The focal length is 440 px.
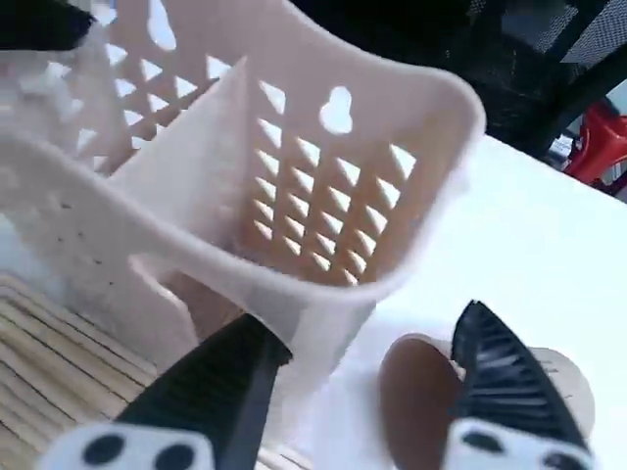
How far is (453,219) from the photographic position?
0.322m

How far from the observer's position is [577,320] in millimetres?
302

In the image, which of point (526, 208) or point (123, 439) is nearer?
point (123, 439)

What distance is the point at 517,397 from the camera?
86 mm

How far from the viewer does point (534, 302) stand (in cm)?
30.1

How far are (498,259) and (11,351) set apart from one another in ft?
0.954

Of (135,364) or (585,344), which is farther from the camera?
(585,344)

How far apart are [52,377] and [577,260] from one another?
342mm

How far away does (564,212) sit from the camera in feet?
1.171

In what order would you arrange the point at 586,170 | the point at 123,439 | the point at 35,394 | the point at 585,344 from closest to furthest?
the point at 123,439
the point at 35,394
the point at 585,344
the point at 586,170

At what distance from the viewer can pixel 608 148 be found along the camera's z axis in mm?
1015

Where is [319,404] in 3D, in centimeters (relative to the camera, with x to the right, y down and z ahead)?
(-0.2, 8.8, 22.9)

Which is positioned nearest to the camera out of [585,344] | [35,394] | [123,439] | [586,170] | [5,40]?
[123,439]

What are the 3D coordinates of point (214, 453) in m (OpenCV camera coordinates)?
(-0.019, 0.037, 0.075)

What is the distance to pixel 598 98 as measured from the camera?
0.516m

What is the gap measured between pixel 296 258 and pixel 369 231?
0.204ft

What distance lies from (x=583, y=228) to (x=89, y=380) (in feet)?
1.163

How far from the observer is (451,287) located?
290mm

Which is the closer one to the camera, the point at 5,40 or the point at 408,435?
the point at 5,40

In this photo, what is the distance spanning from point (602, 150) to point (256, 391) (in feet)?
3.811

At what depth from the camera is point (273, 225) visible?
240 millimetres

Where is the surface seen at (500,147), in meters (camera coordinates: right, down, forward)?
(0.151, -0.075, 0.380)
